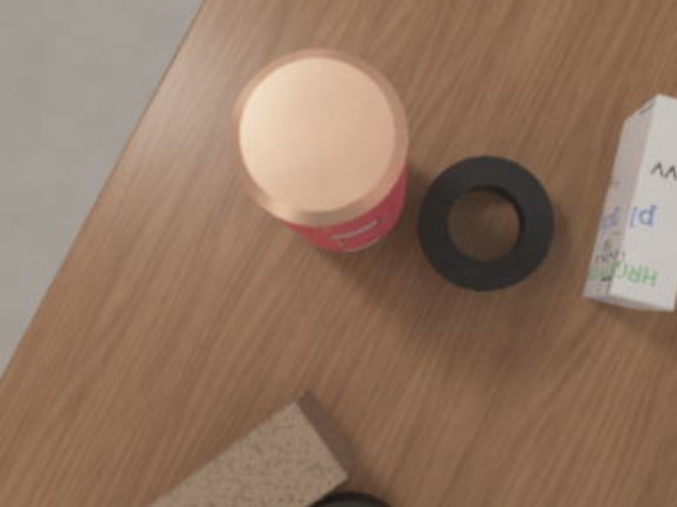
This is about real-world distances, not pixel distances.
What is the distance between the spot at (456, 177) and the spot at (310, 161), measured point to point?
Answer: 12.6 centimeters
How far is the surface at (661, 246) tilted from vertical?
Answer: 90 degrees
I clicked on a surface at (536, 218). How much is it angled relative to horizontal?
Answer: 0 degrees
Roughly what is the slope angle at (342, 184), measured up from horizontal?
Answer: 0 degrees
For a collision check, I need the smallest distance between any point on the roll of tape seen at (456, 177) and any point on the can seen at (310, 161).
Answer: 0.8 centimeters
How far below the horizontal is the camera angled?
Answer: 85 degrees
